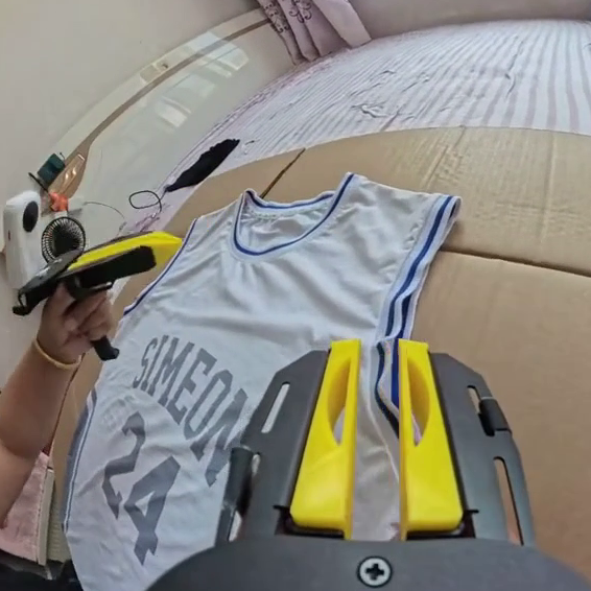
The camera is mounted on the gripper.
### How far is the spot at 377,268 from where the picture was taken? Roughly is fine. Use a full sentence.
In camera coordinates, the spot at 377,268 has a depth of 261 millimetres.

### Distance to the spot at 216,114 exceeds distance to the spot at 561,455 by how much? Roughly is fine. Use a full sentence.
The depth of the spot at 216,114 exceeds that of the spot at 561,455 by 1371 millimetres.

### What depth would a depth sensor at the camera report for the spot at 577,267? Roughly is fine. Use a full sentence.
From where the picture was taken, the spot at 577,267 is about 156 millimetres away.

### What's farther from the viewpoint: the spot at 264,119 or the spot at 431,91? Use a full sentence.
When the spot at 264,119 and the spot at 431,91 are compared by camera distance, the farther is the spot at 264,119.

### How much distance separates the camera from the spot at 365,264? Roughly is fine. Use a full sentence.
The camera sees the spot at 365,264 at a depth of 274 millimetres.

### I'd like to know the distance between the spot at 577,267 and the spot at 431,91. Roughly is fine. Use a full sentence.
distance from the spot at 577,267 to the spot at 431,91 is roughly 594 millimetres

